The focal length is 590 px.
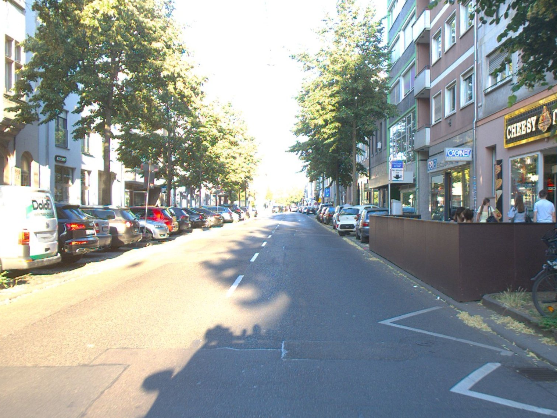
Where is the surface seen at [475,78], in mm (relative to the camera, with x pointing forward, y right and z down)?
(22223, 7505, -4719)

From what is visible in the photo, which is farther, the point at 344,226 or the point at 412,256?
the point at 344,226

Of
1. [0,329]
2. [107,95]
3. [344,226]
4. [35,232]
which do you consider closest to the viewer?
[0,329]

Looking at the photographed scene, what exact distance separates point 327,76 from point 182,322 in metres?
27.9

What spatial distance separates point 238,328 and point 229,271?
601cm

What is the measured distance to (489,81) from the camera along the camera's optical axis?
21.4 meters

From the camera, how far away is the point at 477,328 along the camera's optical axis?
757 cm

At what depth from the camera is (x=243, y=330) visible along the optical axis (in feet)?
23.6

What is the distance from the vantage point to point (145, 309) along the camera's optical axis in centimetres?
882

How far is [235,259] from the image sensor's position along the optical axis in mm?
16330

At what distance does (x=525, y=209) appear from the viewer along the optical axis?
15.5 metres

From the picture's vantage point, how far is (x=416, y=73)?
108ft

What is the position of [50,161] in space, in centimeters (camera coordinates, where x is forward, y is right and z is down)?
(3027, -1141, -226)

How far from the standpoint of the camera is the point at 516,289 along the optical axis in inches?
365

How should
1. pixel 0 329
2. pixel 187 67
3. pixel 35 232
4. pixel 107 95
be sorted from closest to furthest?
pixel 0 329
pixel 35 232
pixel 187 67
pixel 107 95

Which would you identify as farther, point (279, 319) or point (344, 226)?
point (344, 226)

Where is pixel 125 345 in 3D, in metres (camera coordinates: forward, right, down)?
(6.61, -1.67, 1.43)

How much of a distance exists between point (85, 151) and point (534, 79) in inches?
1225

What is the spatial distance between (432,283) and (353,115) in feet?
77.4

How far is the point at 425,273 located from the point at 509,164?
27.9 ft

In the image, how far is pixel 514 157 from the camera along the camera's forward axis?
18.8 m

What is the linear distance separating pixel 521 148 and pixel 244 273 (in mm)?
10163
